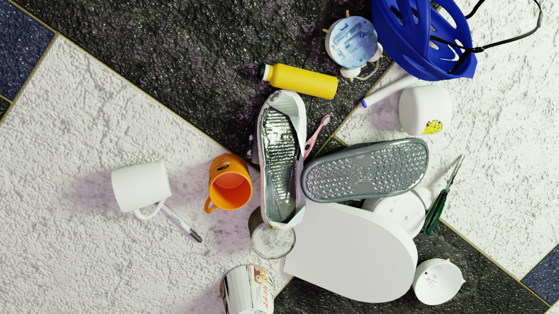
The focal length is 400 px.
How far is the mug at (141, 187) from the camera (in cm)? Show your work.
Edge pixels: (113, 190), (171, 190)
True size ≈ 10.9 cm
Size in the image = 171 − 113 = 58 px
Distance from the camera = focal length × true size ÷ size in the image = 400 × 10.9 ÷ 58 = 75.2 cm
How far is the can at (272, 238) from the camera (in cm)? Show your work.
Edge pixels: (248, 219), (292, 248)
True size ≈ 10.7 cm
Size in the image = √((292 − 248)² + (248 − 219)²) = 53 px
Distance from the camera = focal length × true size ÷ size in the image = 400 × 10.7 ÷ 53 = 80.8 cm
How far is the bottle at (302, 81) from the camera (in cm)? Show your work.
Edge pixels: (258, 70), (336, 89)
True size ≈ 14.7 cm
Size in the image = √((336 − 258)² + (89 − 70)²) = 80 px
Distance from the camera = focal length × true size ÷ size in the image = 400 × 14.7 ÷ 80 = 73.5 cm
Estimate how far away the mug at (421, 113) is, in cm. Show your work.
Edge pixels: (398, 110), (452, 110)
True size ≈ 10.4 cm
Size in the image = 452 − 398 = 54 px
Distance from the camera = focal length × true size ÷ size in the image = 400 × 10.4 ÷ 54 = 77.0 cm
